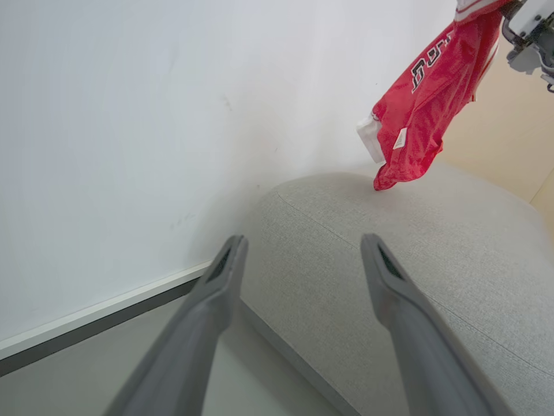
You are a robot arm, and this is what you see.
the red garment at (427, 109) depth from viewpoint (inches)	17.4
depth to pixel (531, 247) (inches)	18.9
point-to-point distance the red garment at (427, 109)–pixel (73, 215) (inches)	22.0
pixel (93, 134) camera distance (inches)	15.1
